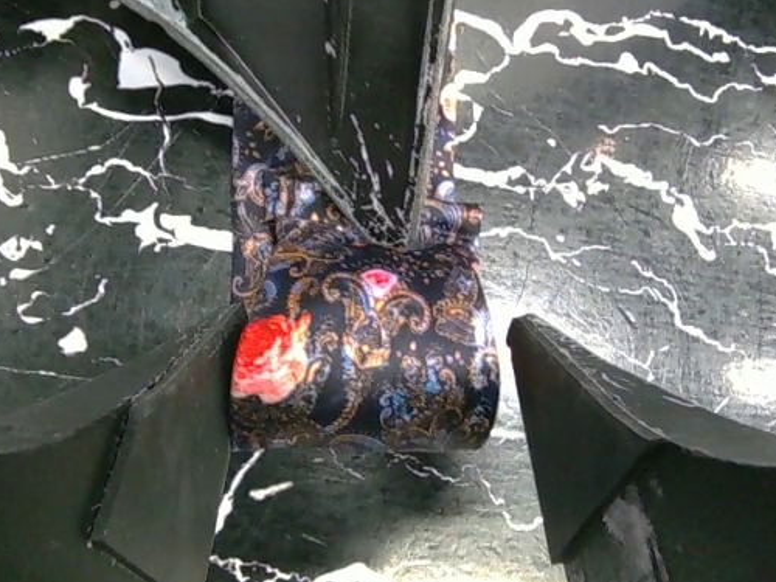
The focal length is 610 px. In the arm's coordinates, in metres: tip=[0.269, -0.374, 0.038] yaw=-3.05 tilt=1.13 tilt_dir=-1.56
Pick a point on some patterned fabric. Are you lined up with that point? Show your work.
Patterned fabric: at (367, 346)
Going straight down, the gripper lands at: (384, 329)
Offset right in the picture ≈ -0.007 m
Offset up in the picture ≈ -0.006 m
Picture right, in the arm's axes = (cos(yaw), sin(yaw)) = (cos(-3.05), sin(-3.05)) = (-0.996, -0.091)
Picture up, in the arm's axes = (-sin(yaw), cos(yaw)) = (0.091, -0.996)
Move = offset right × picture right + offset up × picture up = -0.007 × (-0.996, -0.091) + (-0.006) × (0.091, -0.996) = (0.006, 0.007) m
Goal = tip + move = (0.269, -0.374) + (0.006, 0.007) = (0.275, -0.367) m
Length of the move = √(0.006² + 0.007²) = 0.009 m
Lined up (within 0.02 m)? 0.009 < 0.02, so yes
